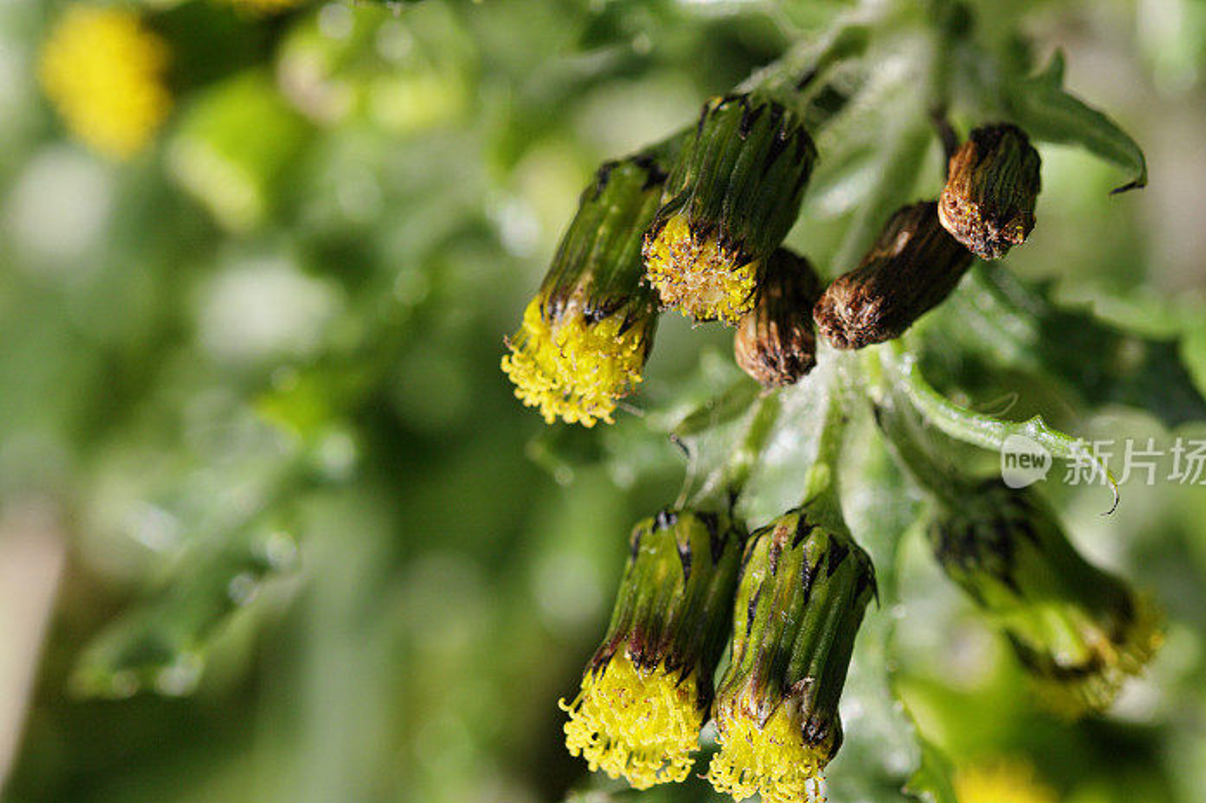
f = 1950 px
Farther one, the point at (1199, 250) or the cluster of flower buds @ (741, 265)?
The point at (1199, 250).
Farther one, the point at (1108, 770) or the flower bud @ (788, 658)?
The point at (1108, 770).
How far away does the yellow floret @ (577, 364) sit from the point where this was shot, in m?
0.064 meters.
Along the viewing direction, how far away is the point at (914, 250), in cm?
6.3 centimeters.
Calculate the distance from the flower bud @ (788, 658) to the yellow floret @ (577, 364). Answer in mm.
12 millimeters.
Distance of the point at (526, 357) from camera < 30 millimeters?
No.
